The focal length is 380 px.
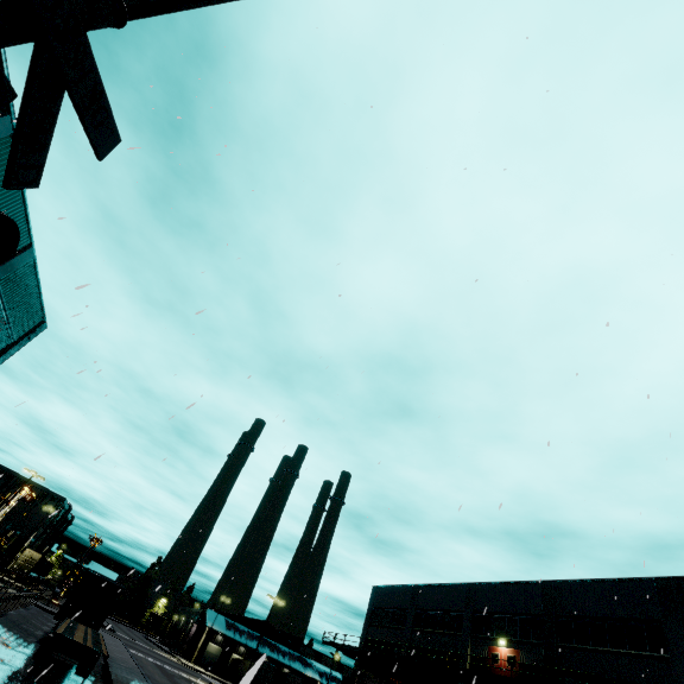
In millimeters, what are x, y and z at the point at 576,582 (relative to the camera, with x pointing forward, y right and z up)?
(27968, 17110, -17728)

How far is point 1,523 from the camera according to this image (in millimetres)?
65467

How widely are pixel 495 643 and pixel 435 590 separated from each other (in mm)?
8906

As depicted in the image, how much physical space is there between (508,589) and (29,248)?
4249 centimetres

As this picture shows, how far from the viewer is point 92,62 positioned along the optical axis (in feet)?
7.87

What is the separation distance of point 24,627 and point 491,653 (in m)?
33.5

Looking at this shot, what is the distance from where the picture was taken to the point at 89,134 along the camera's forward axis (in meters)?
2.74

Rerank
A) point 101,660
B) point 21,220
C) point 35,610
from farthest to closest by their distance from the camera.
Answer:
point 35,610, point 101,660, point 21,220

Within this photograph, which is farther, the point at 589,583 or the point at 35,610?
the point at 35,610

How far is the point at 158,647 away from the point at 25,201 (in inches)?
3299

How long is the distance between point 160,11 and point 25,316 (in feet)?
91.7

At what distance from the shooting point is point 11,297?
2221 cm

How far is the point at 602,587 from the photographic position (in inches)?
1040

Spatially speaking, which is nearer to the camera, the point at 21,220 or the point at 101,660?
the point at 21,220

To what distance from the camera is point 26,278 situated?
22.5 meters

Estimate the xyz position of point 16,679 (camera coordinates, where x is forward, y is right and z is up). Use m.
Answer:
(12.54, -11.40, -11.82)

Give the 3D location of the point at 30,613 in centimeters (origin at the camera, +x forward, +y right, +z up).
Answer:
(2924, -2525, -2201)

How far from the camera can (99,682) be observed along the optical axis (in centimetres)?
1843

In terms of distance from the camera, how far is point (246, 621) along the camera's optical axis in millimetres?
72661

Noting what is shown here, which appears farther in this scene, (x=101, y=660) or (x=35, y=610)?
(x=35, y=610)

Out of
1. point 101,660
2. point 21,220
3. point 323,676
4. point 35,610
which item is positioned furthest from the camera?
point 323,676

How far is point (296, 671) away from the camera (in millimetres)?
72657

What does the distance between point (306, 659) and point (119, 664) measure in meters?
67.2
